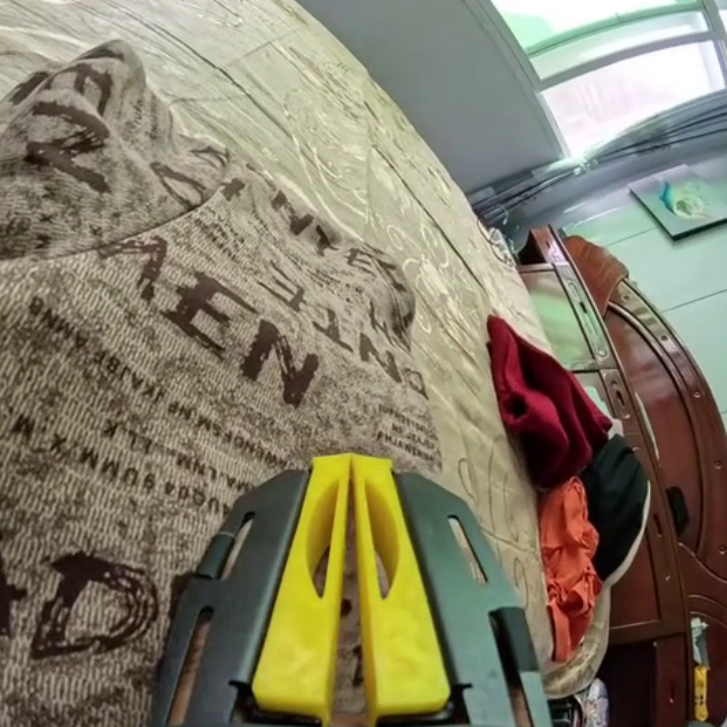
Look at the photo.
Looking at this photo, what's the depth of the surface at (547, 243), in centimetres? 211.0 centimetres
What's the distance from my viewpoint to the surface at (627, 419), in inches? 50.9 inches
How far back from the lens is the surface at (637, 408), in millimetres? 1304 millimetres
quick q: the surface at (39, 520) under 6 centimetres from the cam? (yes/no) No
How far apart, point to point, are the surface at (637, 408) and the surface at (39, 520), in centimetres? 168.8 centimetres
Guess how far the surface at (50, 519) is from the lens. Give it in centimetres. 8.6 centimetres
